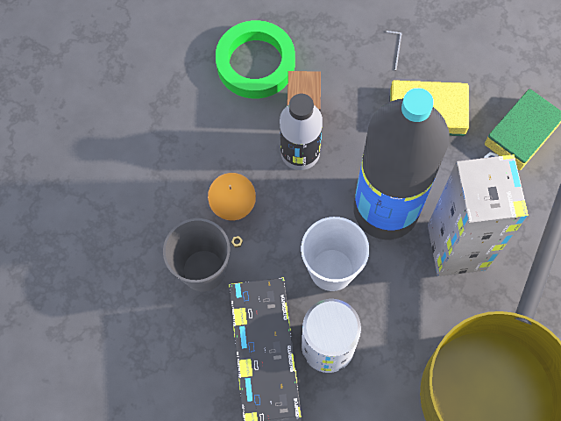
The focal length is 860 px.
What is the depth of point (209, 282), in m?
1.050
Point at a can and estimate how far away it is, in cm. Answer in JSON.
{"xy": [330, 335], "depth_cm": 96.9}
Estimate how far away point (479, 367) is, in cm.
107.3
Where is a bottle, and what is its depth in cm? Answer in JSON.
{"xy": [400, 164], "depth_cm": 91.1}
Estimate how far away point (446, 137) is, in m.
0.921
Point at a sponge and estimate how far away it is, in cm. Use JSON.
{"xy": [524, 128], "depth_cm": 115.3}
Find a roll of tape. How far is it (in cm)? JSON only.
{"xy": [251, 34], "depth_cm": 122.4}
